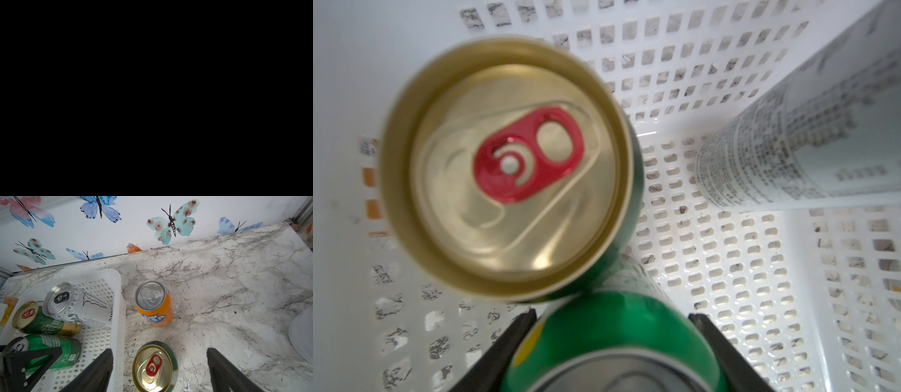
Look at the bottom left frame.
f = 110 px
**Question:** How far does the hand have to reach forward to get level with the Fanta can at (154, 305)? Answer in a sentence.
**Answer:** I'd say 87 mm.

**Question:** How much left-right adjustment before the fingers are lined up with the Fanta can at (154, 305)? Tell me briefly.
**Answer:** 6 mm to the left, more or less.

